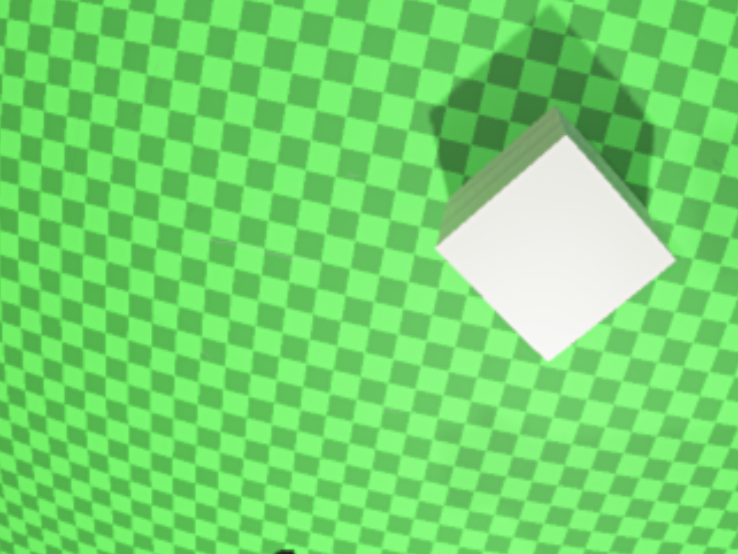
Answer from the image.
- Less than 52 cm between the lens and the cube at <550, 235>? Return a boolean.
- True
- Less than 70 cm between the lens and the point at <341, 322>? Return a boolean.
- True
- Less than 20 cm between the lens and the point at <3, 465>? Return a boolean.
- False
- Less than 10 cm between the lens and the point at <178, 196>? Return a boolean.
- False
- Less than 46 cm between the lens and the point at <635, 113>? Return a boolean.
- True
- Less than 20 cm between the lens and the point at <336, 258>? Return a boolean.
- False
- How far apart are the point at <178, 196> and the cube at <550, 235> in real space, point to point, in centimeters? Round it.
- Approximately 16 cm
- Please report the distance between the lens and the point at <506, 33>. Report lengths in centimeters. Round it.
- Approximately 27 cm
